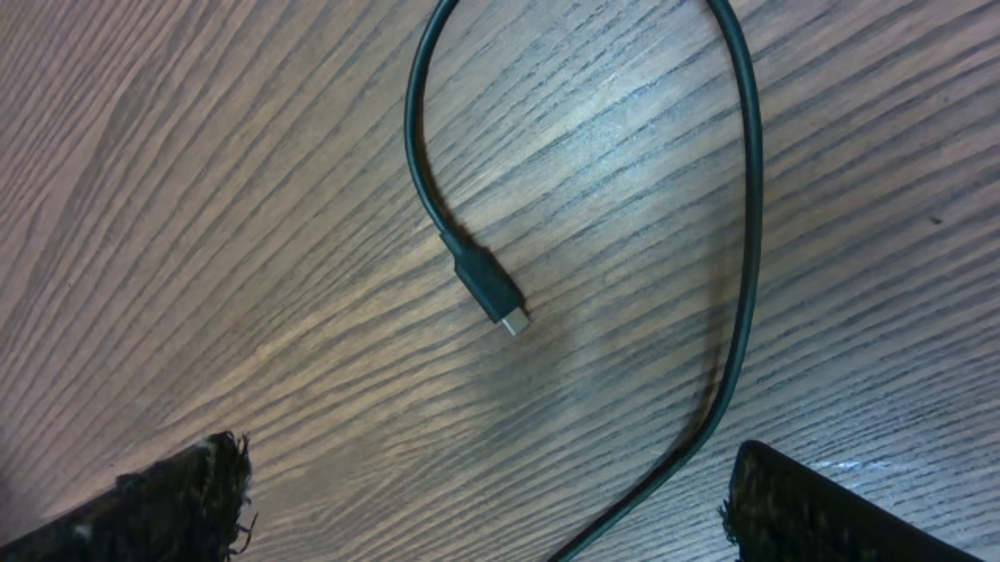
What is the fingertip distance to the small connector at [480, 272]? Use a full sentence.
The separation between the fingertips and the small connector at [480, 272] measures 8.2 centimeters.

